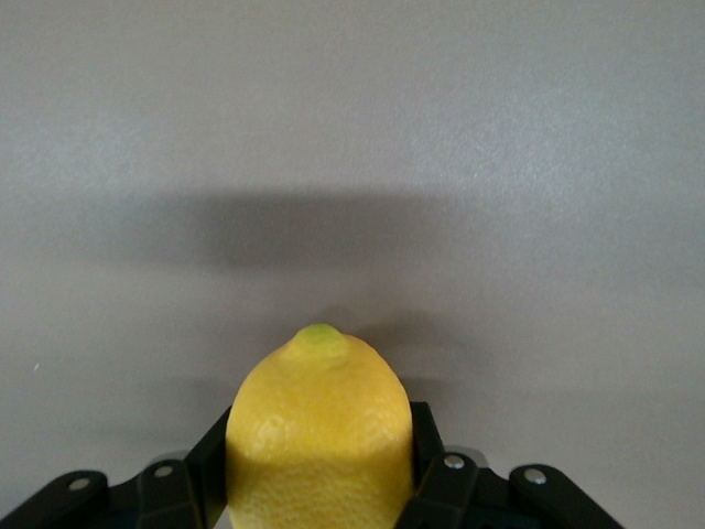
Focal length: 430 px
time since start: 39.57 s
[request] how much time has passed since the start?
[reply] 39.57 s
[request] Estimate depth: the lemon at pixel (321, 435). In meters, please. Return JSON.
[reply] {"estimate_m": 0.115}
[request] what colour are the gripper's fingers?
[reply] black
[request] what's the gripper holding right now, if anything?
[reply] a lemon
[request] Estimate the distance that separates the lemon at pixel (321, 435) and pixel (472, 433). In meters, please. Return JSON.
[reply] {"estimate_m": 0.079}
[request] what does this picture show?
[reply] a yellow lemon between the black fingers of a gripper, over a plain grey surface with soft shadows on it.
